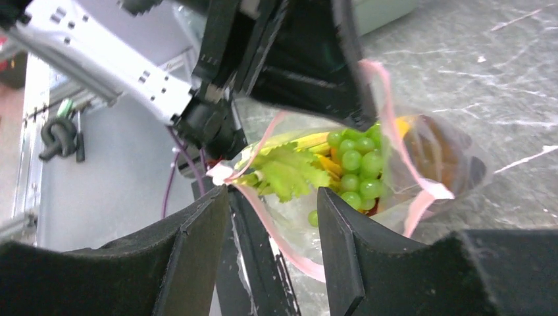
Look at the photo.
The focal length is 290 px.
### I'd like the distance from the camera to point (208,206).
11.0 centimetres.

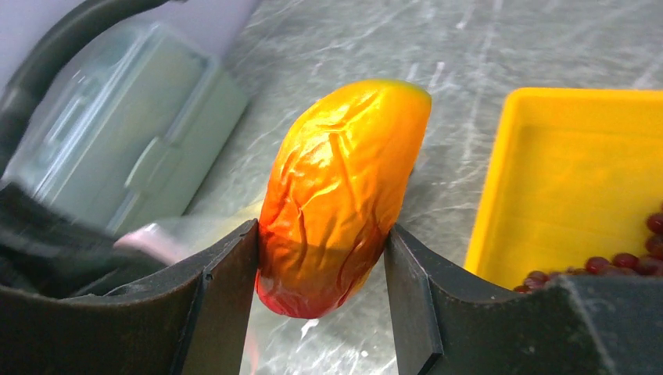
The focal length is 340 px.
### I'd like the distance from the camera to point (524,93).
36.8 centimetres.

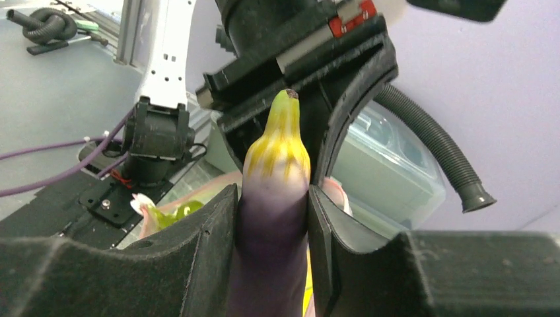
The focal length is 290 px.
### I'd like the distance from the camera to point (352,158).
47.0 centimetres.

